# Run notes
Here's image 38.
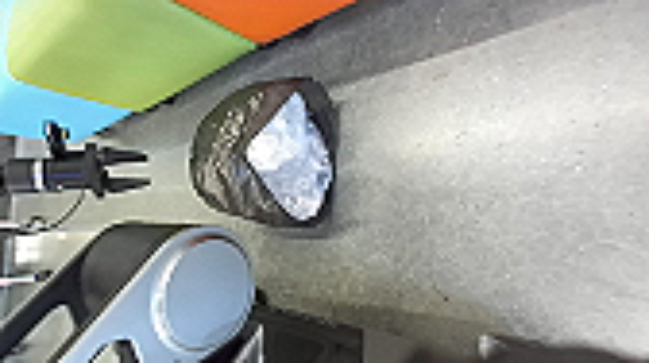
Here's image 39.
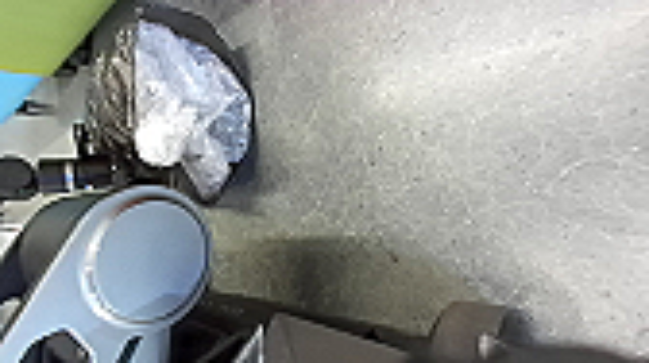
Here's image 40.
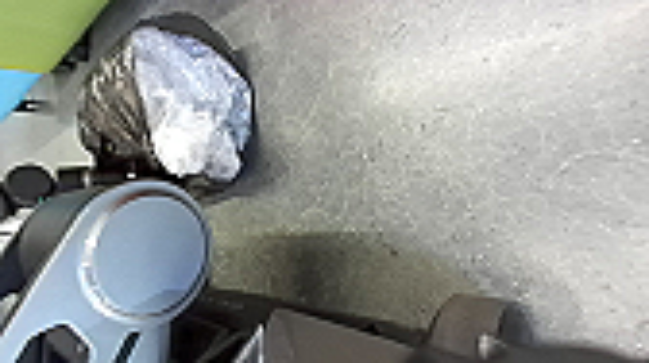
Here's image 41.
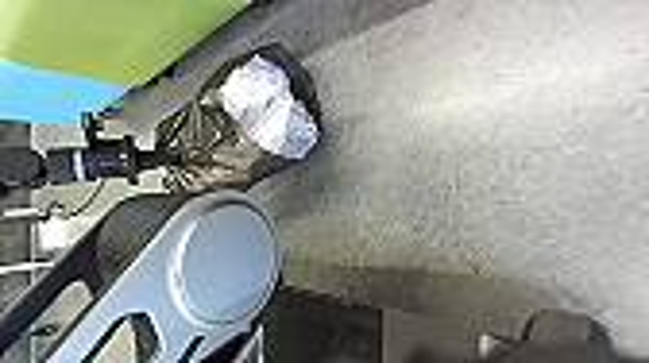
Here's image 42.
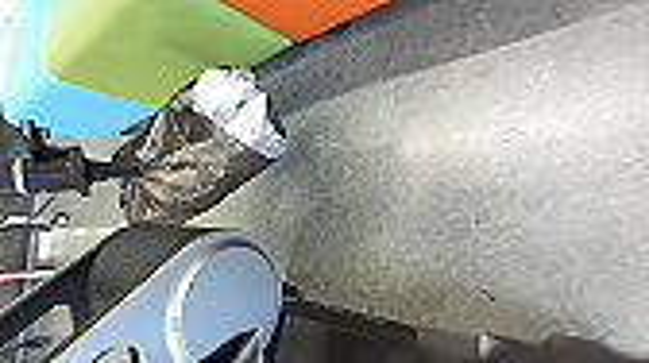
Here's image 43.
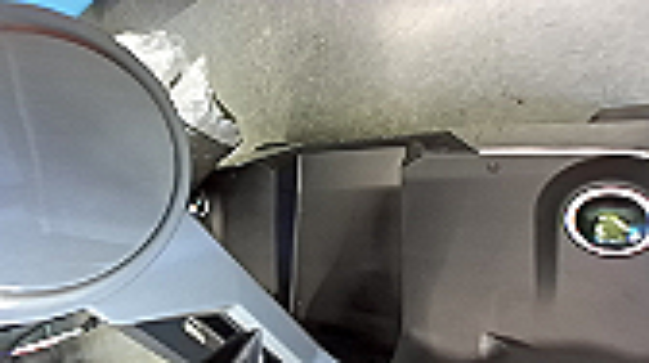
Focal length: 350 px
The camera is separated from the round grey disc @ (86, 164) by 18 cm.
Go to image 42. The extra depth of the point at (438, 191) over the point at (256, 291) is 31 cm.
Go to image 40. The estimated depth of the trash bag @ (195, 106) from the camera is 51 cm.
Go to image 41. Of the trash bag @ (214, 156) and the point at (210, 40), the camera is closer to the trash bag @ (214, 156).
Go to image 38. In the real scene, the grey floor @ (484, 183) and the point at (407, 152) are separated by 15 cm, point to point.
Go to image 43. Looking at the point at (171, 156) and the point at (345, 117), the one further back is the point at (345, 117).
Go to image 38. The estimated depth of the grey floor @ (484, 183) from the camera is 58 cm.
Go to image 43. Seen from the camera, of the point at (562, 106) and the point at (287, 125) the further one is the point at (287, 125).
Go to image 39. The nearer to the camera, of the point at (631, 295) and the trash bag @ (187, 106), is the point at (631, 295).
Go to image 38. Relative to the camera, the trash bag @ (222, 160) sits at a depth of 70 cm.
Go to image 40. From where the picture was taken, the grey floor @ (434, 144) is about 42 cm away.
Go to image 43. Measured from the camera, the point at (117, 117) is 19 cm away.
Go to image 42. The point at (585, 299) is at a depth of 51 cm.
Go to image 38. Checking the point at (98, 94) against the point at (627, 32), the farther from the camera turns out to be the point at (98, 94).
